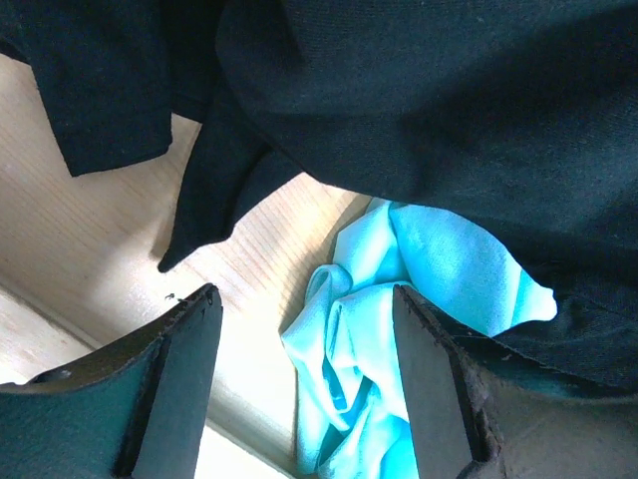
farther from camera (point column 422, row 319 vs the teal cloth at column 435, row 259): the teal cloth at column 435, row 259
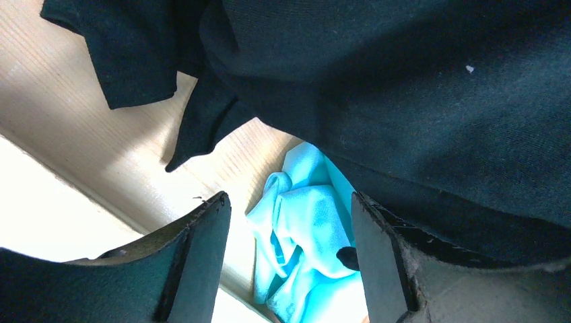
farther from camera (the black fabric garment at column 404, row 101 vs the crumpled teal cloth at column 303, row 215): the crumpled teal cloth
